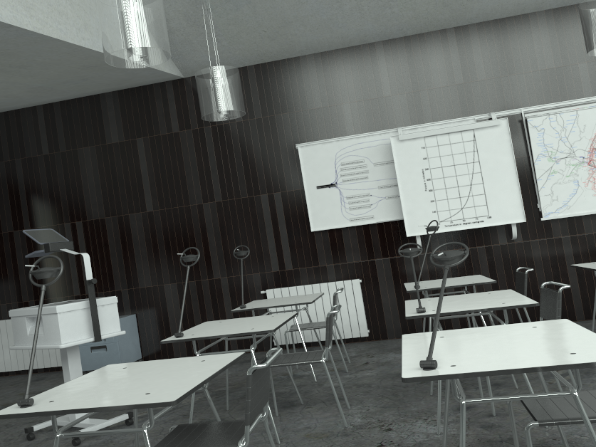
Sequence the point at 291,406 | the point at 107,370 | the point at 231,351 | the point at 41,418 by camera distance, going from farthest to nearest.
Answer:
the point at 41,418, the point at 291,406, the point at 231,351, the point at 107,370

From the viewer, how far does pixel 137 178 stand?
24.3 feet

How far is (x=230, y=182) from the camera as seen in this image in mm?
7209

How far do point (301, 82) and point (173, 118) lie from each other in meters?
1.56

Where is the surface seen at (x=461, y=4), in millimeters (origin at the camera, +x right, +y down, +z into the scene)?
(1682, -2253, 6569)

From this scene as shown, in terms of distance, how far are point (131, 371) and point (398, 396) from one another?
7.44 ft

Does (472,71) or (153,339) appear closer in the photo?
(472,71)

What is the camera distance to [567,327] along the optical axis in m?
2.54

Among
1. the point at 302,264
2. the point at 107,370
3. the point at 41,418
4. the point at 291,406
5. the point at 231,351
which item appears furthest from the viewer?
the point at 302,264

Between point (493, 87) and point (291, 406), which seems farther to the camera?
point (493, 87)

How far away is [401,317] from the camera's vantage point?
6.87 m

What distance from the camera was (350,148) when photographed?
6967 mm

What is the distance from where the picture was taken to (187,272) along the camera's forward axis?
3997 mm

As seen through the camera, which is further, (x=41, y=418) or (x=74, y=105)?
(x=74, y=105)

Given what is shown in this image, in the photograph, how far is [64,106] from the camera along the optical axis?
7594 mm

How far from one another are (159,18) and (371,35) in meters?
3.96

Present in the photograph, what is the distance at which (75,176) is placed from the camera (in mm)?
7530

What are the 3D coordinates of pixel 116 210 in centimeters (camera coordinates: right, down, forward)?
(-216, -16, 743)

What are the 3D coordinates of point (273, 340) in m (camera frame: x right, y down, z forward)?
(-0.28, 1.31, 7.04)

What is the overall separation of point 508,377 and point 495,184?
251 centimetres

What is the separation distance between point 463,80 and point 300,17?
1.88 meters

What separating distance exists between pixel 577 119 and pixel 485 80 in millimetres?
1004

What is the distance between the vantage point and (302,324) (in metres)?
5.76
